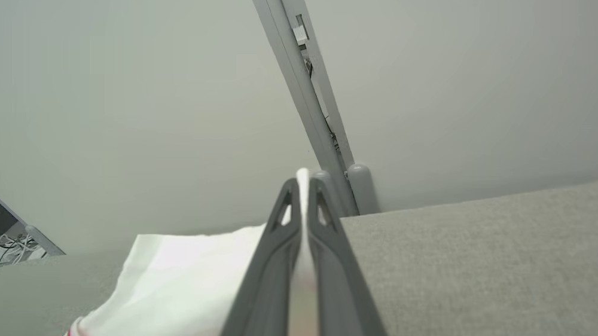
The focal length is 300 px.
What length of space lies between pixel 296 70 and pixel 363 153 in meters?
0.175

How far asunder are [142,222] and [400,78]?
65.0 cm

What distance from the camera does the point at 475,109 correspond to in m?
0.414

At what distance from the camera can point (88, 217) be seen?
743 mm

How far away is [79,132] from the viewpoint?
58.3 cm

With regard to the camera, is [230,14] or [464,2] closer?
[464,2]

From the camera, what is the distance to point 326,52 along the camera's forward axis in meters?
0.419

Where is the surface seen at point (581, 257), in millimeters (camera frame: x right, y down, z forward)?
(179, 57, 173)

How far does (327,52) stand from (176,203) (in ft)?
1.492

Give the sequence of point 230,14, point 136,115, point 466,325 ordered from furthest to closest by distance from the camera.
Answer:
point 136,115, point 230,14, point 466,325

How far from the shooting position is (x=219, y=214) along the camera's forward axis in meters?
0.642

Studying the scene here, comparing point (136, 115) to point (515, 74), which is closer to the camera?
point (515, 74)

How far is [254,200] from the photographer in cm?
60.1

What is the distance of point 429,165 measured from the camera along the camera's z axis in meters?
0.481

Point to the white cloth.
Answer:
(302,184)

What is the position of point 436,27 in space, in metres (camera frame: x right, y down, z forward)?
(0.177, -0.181, 0.371)

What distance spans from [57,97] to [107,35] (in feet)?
0.613

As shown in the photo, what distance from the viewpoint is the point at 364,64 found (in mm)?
416
